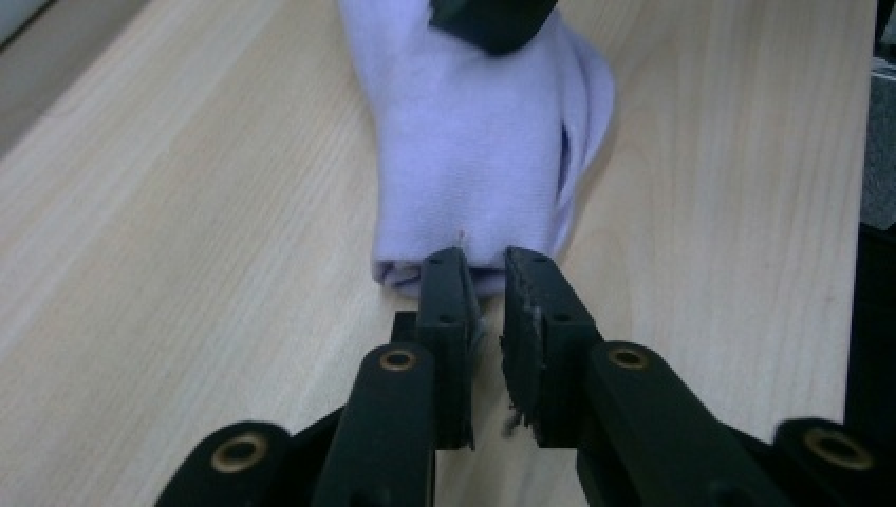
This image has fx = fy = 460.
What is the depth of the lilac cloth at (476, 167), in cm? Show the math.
Physical size: about 6.0 cm
Edge pixels: (476, 49), (476, 288)
Apparent size = 288 - 49 = 239 px
Depth = focal length * physical size / apparent size = 460 * 6.0 / 239 = 11.5 cm
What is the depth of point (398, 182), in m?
0.10
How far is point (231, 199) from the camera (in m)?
0.13
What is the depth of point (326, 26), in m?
0.15
